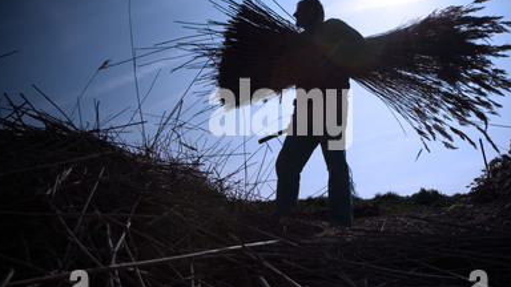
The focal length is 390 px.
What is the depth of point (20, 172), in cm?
138.9
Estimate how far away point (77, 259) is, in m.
1.193
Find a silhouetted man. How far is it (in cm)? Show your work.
Location: (313, 120)
Opposite edges: (318, 0), (329, 221)
Span in the image = √((329 − 318)² + (221 − 0)²) = 221 px
True span ≈ 171.0 cm
Distance = focal length × true span ÷ span in the image = 390 × 171.0 ÷ 221 = 301.8 cm
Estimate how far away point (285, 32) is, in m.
2.881
